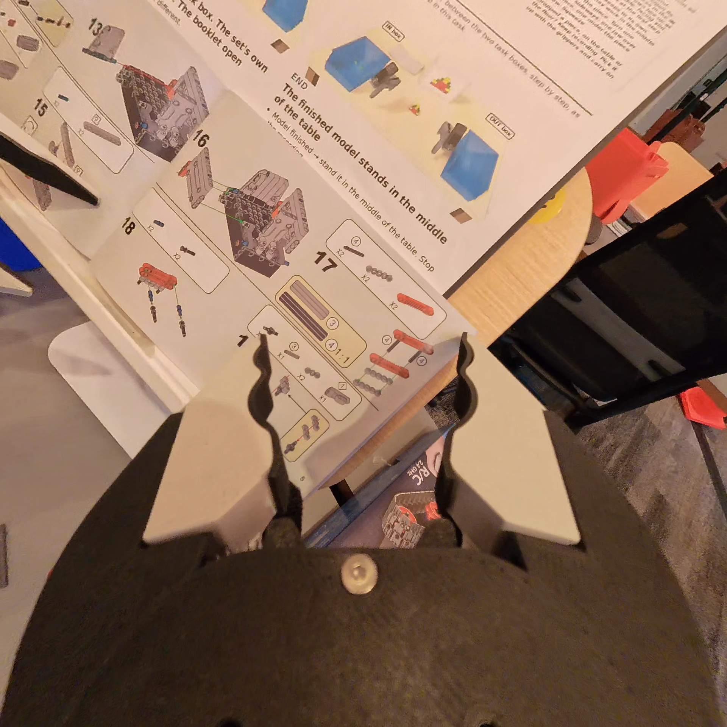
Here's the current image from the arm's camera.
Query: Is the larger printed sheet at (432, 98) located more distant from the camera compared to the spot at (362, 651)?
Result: Yes
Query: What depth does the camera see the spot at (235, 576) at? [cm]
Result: About 4.9 cm from the camera.
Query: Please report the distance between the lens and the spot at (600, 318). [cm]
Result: Estimated at 90.1 cm.
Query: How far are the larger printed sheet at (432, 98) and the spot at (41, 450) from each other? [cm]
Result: 38.8 cm or so.
